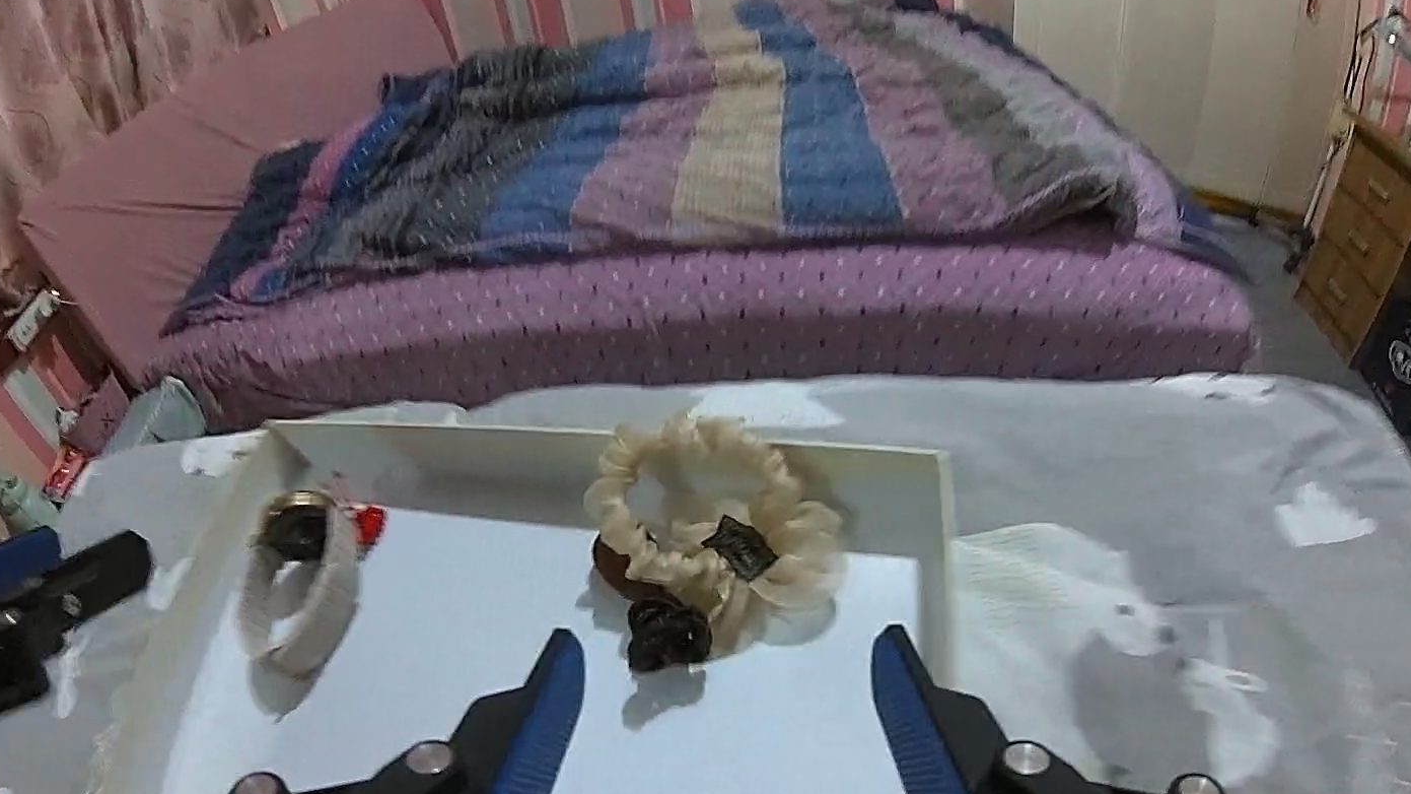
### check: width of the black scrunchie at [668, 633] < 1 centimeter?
No.

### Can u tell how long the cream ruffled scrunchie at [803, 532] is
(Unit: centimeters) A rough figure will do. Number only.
9

